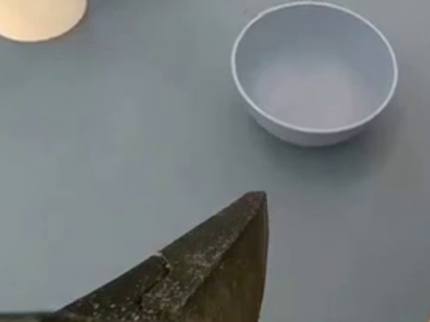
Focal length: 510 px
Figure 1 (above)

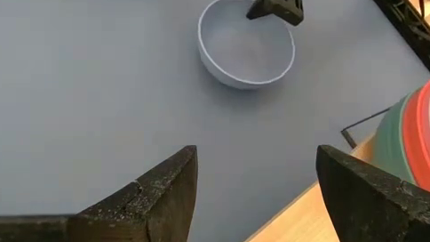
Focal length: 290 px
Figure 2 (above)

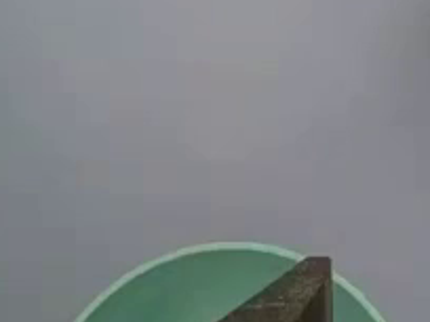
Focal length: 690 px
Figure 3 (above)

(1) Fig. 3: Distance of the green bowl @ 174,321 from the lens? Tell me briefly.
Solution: Its depth is about 33.0 cm.
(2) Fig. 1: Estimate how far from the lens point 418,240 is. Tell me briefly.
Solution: It's roughly 43.8 cm from the lens.
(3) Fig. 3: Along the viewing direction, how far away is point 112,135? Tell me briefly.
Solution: I'd estimate 44.5 cm.
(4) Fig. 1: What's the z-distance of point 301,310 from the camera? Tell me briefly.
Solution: Maybe 41.6 cm.
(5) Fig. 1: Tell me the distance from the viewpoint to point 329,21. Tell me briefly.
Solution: About 50.6 cm.
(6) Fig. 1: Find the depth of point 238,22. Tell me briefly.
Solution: Approximately 56.9 cm.
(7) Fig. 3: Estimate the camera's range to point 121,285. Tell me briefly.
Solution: It's roughly 29.7 cm from the lens.
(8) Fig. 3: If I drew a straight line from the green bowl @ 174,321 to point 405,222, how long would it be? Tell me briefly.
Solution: roughly 16.5 cm
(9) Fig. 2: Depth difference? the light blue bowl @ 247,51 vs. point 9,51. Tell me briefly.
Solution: Just about 10.0 cm.
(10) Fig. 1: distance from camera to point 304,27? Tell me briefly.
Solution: That's 51.8 cm.
